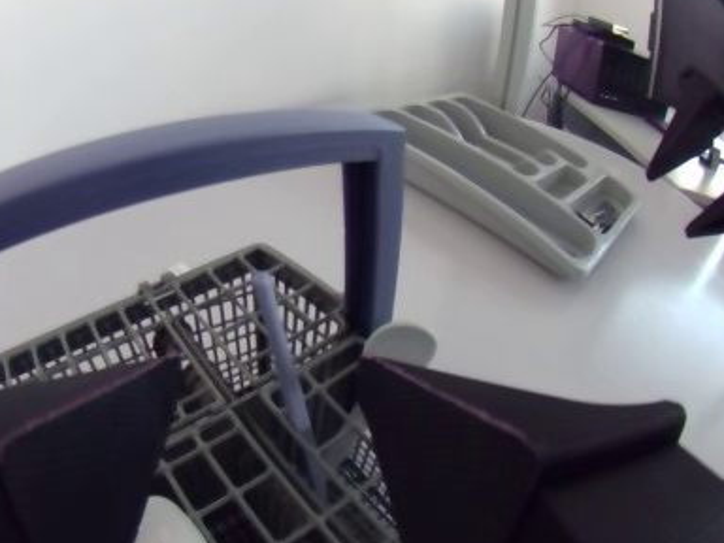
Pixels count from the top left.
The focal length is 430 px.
(1) how far away is the basket at (70, 349) from the camera in this shot
Measure in inches. No need to be exact.
Solution: 6 inches
(2) Identify whichever of pixel (97, 477) and the slim blue-grey utensil handle at (283, 353) lies farther from the camera.
Solution: the slim blue-grey utensil handle at (283, 353)
(3) Judging from the image, how far is pixel (181, 91) from the slim blue-grey utensil handle at (283, 353) (inches)? No need to be exact.
Solution: 23 inches
